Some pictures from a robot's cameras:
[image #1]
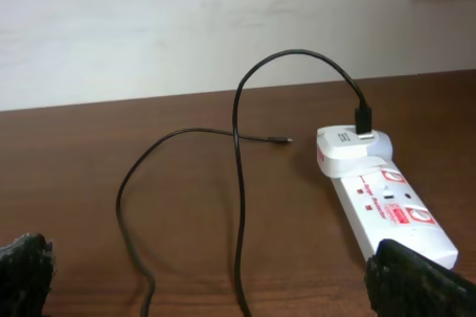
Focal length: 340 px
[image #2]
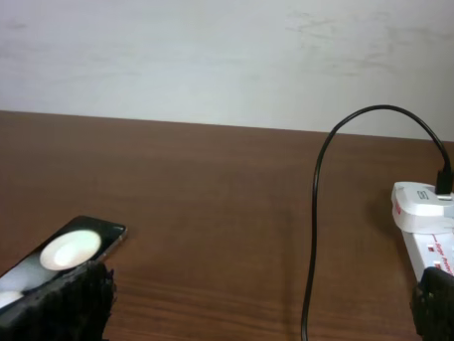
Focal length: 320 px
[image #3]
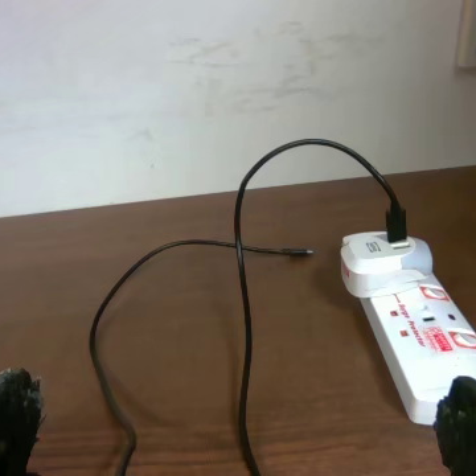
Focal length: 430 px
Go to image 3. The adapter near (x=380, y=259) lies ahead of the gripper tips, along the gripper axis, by 23.3 centimetres.
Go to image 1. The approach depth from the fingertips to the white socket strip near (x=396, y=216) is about 16.4 centimetres.
